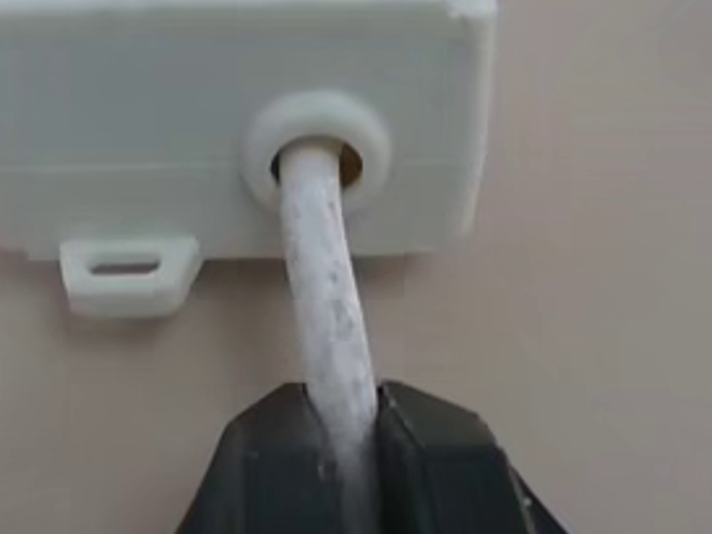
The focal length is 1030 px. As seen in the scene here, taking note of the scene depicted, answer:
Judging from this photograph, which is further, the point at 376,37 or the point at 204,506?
the point at 376,37

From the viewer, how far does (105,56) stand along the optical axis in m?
0.109

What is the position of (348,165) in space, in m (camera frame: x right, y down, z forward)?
(-0.001, -0.011, 0.120)

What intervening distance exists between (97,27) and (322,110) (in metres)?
0.025

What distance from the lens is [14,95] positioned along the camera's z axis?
0.111 metres

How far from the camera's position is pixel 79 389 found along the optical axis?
13.1cm

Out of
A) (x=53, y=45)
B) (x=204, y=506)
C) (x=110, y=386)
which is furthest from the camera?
(x=110, y=386)

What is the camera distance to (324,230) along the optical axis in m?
0.107

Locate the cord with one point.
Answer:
(319, 274)

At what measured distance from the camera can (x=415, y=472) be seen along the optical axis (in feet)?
0.244

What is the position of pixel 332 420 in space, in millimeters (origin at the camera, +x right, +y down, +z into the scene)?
(-2, 14, 91)

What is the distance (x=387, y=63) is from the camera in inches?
4.41

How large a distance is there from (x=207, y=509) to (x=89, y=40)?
5.8cm

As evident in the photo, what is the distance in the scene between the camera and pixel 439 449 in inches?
3.01

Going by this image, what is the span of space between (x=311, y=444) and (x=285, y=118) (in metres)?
0.044

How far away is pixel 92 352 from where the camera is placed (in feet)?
0.441
